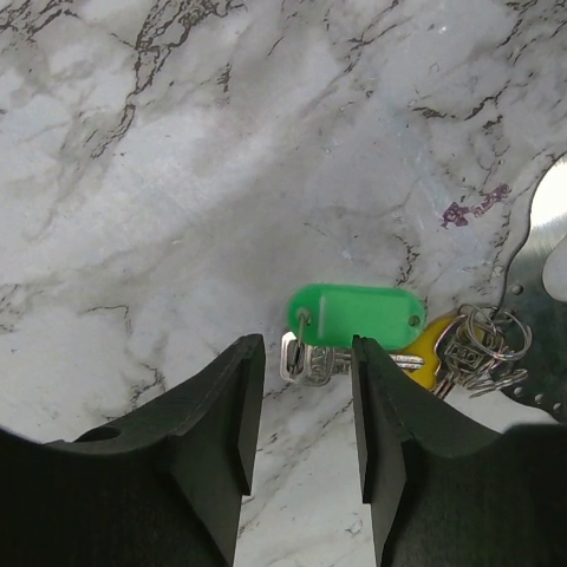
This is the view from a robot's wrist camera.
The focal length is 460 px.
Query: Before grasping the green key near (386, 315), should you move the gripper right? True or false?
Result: True.
